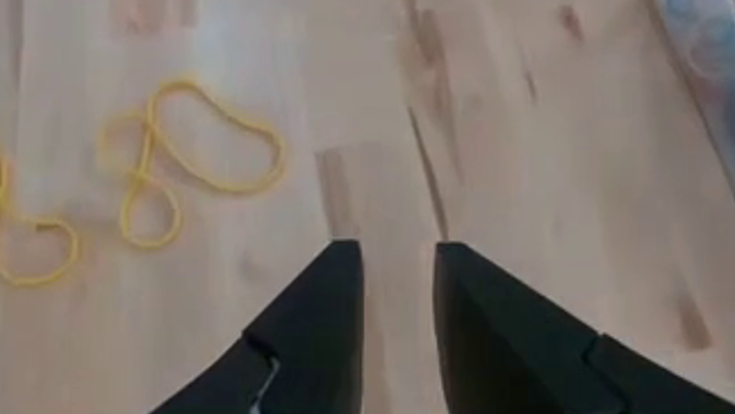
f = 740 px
[request] Which is closest to the camera between the surface at (x=661, y=162) and the surface at (x=342, y=333)?
[reply] surface at (x=342, y=333)
[request] Which has the larger depth value, the surface at (x=547, y=253) or the surface at (x=103, y=46)?
[reply] surface at (x=103, y=46)
[request] Find out if the surface at (x=654, y=108) is farther than 0.5 m from the camera
(yes/no)
[reply] no
[request] Work out how far the surface at (x=73, y=14) is from the camera's viewpoint. (in m) Just the number.
[reply] 0.354
[request] How much distance separates the camera from the surface at (x=349, y=199)? (in m) Just the number.
[reply] 0.308
